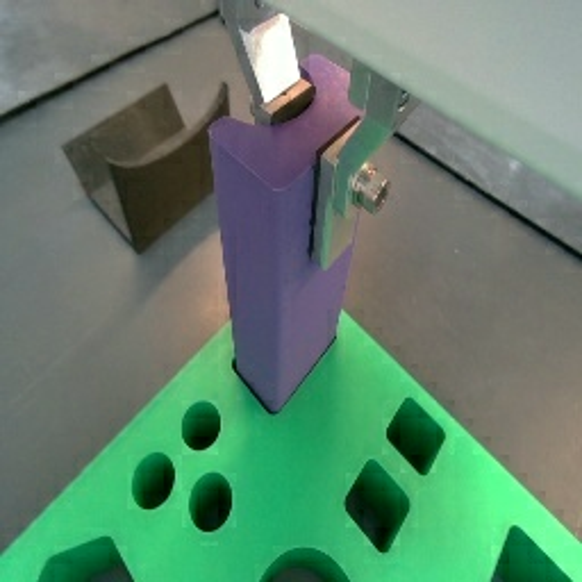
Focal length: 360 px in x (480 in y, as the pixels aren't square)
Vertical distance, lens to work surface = 9.5 inches
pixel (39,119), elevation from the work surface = 0.0 inches
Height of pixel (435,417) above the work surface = 1.9 inches
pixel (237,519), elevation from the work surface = 1.9 inches
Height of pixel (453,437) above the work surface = 1.9 inches
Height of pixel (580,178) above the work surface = 8.1 inches
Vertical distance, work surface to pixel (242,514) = 1.9 inches
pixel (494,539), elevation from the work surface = 1.9 inches
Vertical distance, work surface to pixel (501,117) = 8.1 inches
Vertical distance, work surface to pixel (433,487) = 1.9 inches
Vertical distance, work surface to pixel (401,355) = 0.0 inches
